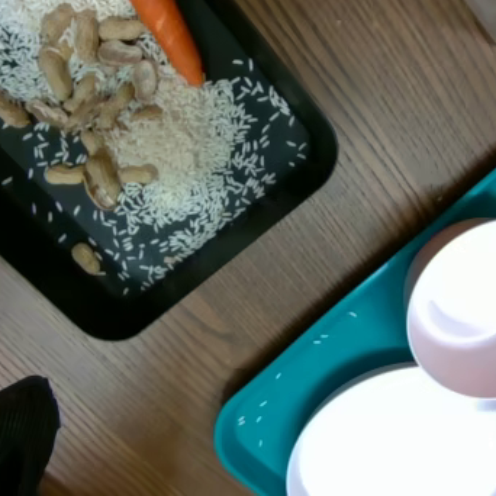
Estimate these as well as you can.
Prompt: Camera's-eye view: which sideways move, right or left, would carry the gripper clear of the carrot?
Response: right

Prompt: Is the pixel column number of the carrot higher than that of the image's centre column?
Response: no

